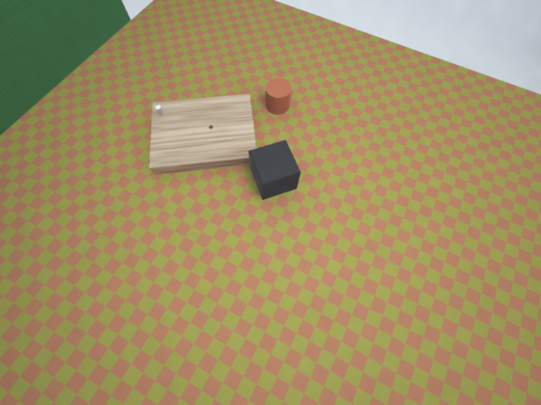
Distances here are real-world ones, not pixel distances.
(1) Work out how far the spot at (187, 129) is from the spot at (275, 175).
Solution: 0.145 m
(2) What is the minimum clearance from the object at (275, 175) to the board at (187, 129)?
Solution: 0.005 m
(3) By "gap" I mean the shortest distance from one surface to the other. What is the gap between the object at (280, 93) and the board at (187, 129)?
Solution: 0.021 m
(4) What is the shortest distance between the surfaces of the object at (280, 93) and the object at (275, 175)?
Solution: 0.076 m
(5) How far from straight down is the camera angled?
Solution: 22 degrees
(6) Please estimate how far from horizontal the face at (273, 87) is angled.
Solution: 0 degrees
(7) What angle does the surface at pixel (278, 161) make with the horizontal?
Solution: 0 degrees
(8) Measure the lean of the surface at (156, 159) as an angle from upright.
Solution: 90 degrees
